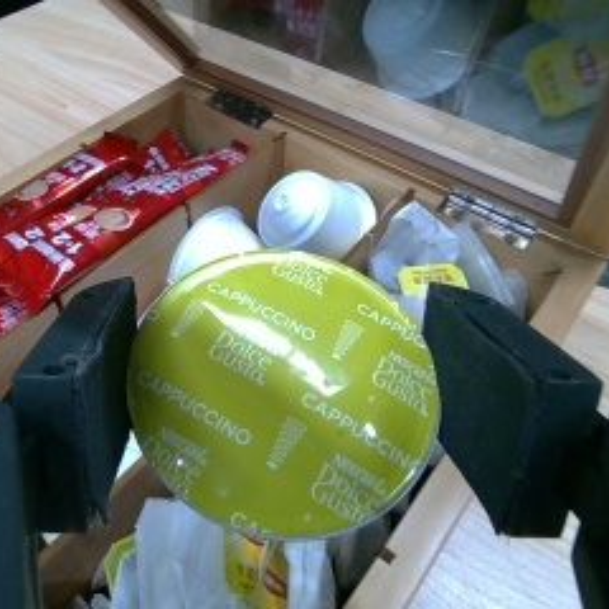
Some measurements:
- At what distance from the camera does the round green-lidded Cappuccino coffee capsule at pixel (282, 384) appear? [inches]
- I'd say 3.1 inches.
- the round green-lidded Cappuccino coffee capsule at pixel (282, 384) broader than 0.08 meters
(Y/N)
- N
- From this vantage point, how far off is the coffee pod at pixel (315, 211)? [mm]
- That's 229 millimeters.
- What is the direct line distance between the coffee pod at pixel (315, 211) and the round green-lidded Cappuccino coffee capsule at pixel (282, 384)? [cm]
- Estimated: 16.0 centimeters.
